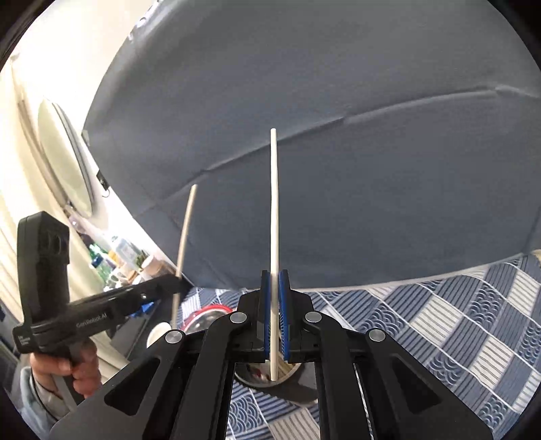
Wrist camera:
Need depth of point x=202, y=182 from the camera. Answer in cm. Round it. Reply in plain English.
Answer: Looks like 33 cm.
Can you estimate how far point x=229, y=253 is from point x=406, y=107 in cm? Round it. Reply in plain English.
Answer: Roughly 41 cm in a straight line.
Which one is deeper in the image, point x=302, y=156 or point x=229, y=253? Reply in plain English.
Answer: It's point x=229, y=253.
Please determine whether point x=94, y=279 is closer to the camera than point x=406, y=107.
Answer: No
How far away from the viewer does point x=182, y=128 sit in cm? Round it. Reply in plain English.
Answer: Maybe 27 cm.
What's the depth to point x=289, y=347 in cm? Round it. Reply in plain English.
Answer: 7 cm from the camera.
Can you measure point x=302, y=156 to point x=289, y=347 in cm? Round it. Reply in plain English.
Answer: It's about 22 cm.
